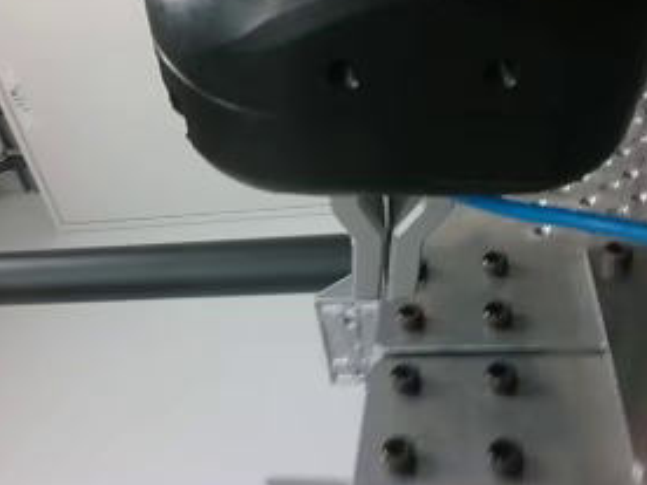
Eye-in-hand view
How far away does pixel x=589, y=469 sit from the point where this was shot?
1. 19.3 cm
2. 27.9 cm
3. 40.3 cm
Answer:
1.
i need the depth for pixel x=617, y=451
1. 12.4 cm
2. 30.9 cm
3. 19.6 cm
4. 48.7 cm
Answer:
3.
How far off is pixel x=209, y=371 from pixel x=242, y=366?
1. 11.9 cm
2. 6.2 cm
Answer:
2.
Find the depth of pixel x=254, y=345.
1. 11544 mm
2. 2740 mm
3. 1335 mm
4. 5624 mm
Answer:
3.
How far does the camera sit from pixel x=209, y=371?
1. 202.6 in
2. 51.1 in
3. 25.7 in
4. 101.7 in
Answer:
2.
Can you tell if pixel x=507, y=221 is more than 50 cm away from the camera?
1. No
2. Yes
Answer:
1.
